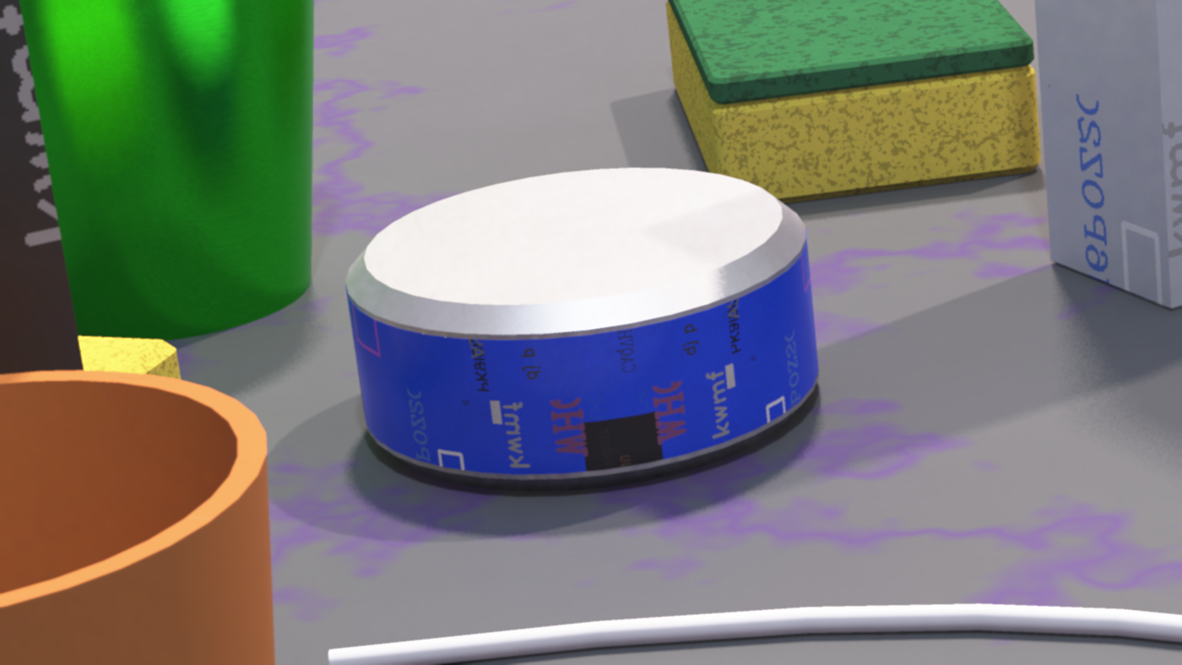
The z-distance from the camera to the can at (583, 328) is 20.9 in.
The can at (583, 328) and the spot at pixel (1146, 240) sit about 5.0 in from each other.
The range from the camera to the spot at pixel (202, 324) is 25.4 in.
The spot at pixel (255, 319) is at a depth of 25.6 in.
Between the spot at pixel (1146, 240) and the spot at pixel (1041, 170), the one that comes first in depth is the spot at pixel (1146, 240).
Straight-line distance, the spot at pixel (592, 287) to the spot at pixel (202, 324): 5.3 in.
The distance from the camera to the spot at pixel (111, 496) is 13.7 in.
